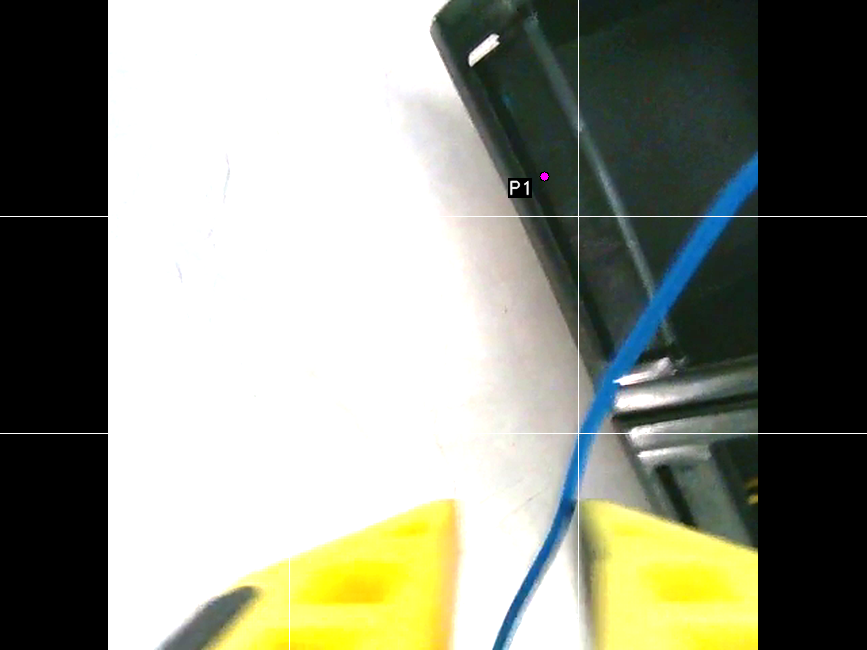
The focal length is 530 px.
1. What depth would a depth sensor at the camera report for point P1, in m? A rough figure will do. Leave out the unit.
0.14
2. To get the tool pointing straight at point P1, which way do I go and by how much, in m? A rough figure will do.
right: 0.01; up: 0.05
